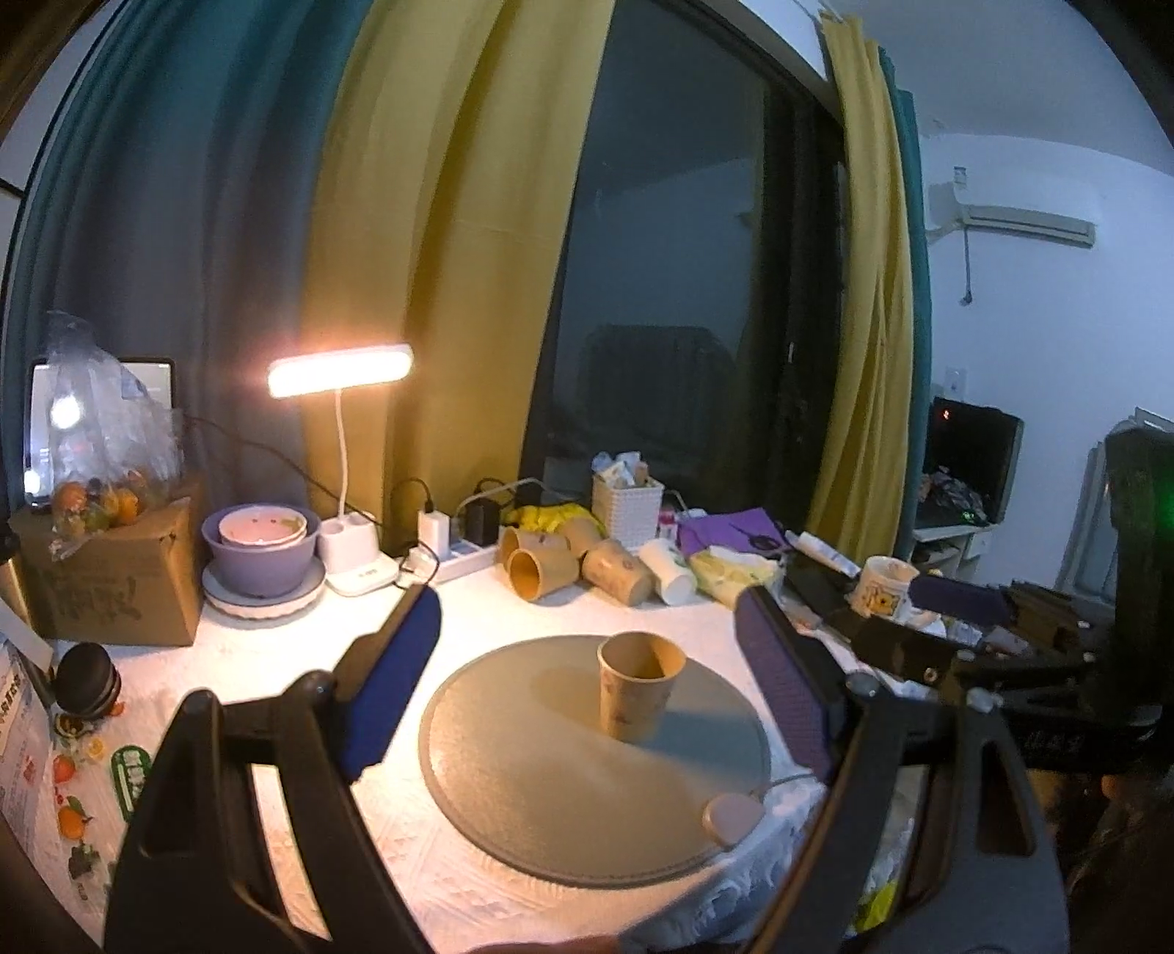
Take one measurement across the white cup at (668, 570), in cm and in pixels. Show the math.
True size ≈ 10.0 cm
Opposite edges: (653, 540), (685, 602)
Apparent size = sqrt((685 - 653)^2 + (602 - 540)^2) = 70 px
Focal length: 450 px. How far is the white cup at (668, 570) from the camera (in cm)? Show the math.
Depth = focal length * true size / apparent size = 450 * 10.0 / 70 = 64.3 cm
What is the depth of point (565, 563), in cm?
60.3
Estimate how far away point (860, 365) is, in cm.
108.0
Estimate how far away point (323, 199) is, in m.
0.391
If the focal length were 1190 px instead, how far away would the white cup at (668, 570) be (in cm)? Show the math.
Depth = focal length * true size / apparent size = 1190 * 10.0 / 70 = 170.0 cm
